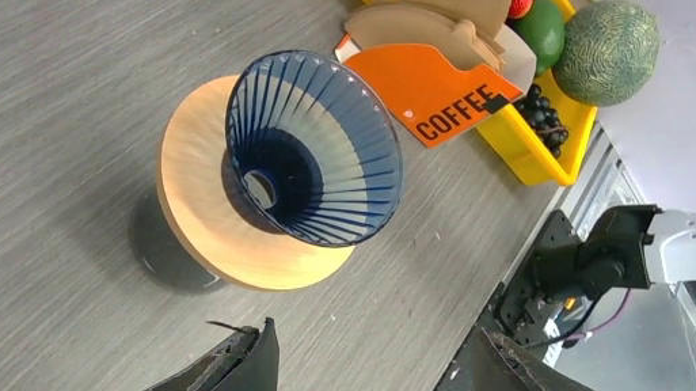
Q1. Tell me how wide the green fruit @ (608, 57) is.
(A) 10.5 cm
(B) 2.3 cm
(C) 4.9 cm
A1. A

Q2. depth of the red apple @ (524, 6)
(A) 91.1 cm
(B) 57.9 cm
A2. B

